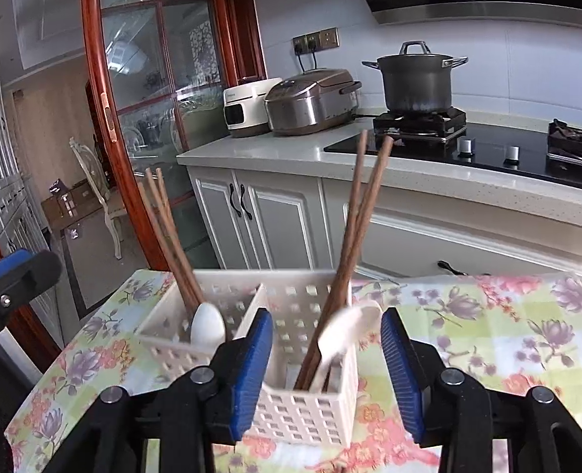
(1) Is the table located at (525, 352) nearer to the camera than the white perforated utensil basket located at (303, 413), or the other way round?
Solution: white perforated utensil basket
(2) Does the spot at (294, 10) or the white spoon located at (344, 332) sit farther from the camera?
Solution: spot at (294, 10)
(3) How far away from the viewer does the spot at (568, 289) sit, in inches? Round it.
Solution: 12
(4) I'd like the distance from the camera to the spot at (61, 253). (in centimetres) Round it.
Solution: 299
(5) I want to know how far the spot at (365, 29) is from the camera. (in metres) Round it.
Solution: 1.00
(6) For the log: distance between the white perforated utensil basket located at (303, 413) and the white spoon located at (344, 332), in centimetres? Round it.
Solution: 7
